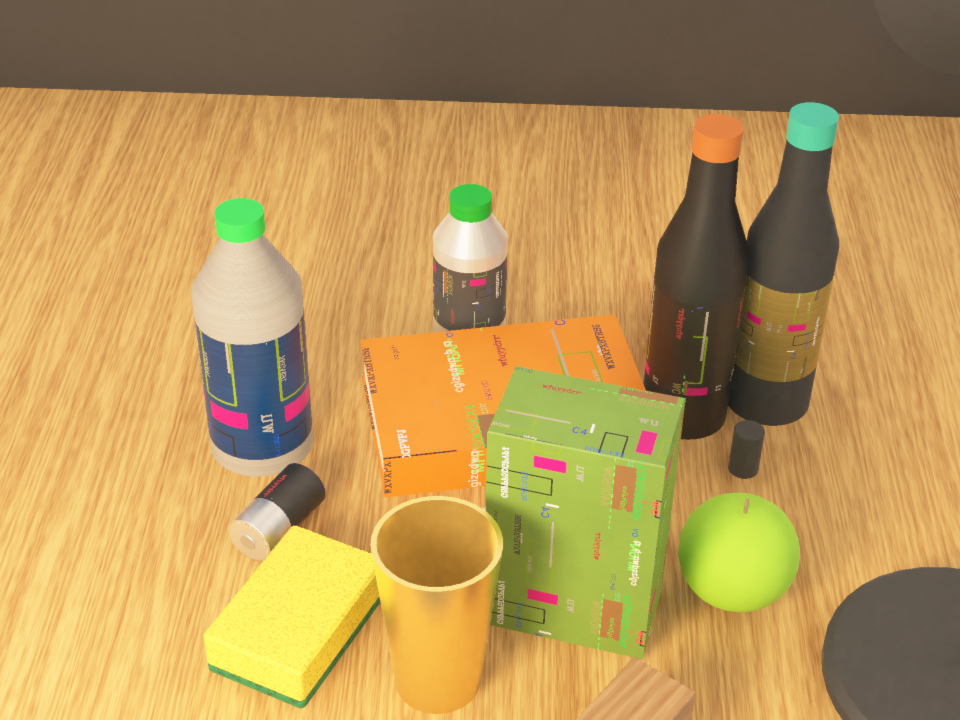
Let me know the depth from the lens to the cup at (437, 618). 0.840 m
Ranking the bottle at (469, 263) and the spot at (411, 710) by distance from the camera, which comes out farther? the bottle at (469, 263)
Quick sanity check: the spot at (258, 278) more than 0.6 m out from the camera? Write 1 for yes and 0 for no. 1
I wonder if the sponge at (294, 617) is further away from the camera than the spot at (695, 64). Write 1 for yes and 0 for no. 0
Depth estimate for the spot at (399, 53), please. 1.415 m
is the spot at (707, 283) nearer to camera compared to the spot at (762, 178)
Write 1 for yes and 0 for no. 1
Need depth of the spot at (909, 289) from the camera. 1.228 m
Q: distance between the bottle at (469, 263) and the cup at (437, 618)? 0.341 m
